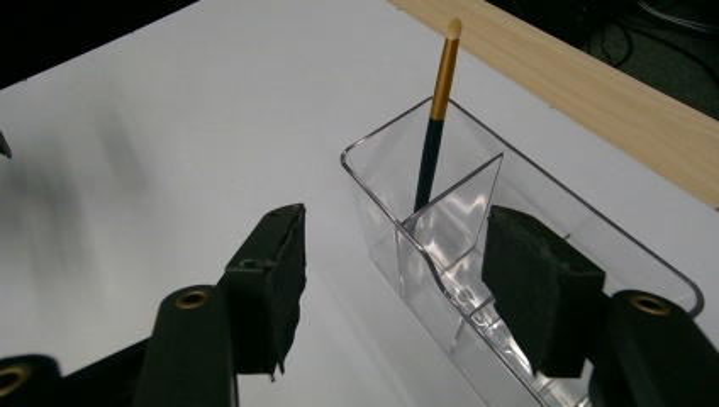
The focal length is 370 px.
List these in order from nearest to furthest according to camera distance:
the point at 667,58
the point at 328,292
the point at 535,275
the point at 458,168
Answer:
the point at 535,275
the point at 458,168
the point at 328,292
the point at 667,58

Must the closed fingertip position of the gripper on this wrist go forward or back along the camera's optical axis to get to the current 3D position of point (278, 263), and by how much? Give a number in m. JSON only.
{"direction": "back", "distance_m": 0.040}

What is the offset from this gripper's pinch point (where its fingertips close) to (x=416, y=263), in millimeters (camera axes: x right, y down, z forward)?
(14, 18, 36)

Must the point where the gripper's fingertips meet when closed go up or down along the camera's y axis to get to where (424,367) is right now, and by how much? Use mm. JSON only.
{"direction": "down", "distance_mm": 86}

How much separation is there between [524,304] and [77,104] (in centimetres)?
47.5

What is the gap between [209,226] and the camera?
0.28m

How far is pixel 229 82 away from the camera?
0.38 m

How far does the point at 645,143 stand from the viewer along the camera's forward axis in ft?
0.96

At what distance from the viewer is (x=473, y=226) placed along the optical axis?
0.20 m

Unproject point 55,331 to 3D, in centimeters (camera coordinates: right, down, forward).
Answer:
(-21.3, 9.0, 25.6)

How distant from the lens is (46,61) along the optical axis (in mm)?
491

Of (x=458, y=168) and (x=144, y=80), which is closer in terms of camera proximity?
(x=458, y=168)

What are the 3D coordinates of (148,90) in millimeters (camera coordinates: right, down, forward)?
(-224, -120, 388)

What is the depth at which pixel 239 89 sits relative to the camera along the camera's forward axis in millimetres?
367

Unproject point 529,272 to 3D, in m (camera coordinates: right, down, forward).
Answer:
(0.037, 0.015, 0.080)

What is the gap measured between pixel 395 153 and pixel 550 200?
0.07 metres

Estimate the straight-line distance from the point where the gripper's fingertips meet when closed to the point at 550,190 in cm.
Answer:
8.0

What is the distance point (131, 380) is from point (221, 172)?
0.27 metres

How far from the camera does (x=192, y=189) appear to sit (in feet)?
1.01

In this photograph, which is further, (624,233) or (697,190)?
(697,190)

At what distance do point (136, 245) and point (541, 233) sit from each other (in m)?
0.30

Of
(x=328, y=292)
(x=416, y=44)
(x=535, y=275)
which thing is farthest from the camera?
(x=416, y=44)

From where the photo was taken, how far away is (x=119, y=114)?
37.4 centimetres

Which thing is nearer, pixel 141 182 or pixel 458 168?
pixel 458 168

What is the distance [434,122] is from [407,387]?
0.14 meters

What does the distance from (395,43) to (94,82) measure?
33.5cm

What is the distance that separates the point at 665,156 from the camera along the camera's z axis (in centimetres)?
28.5
